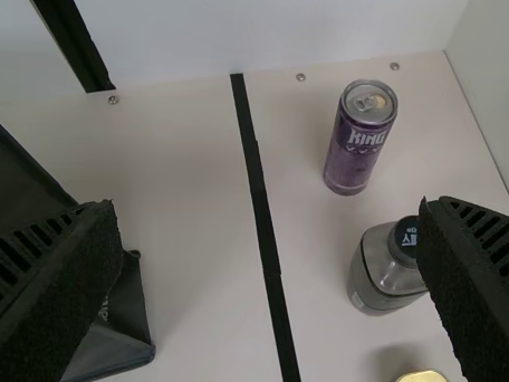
Judging by the image, how wide do you think the purple-black can is?
(A) 1.1 cm (B) 2.3 cm (C) 0.5 cm (D) 5.1 cm
(D) 5.1 cm
i need the depth for the bottle located at [384, 276]
(A) 36.4 cm (B) 65.1 cm
(A) 36.4 cm
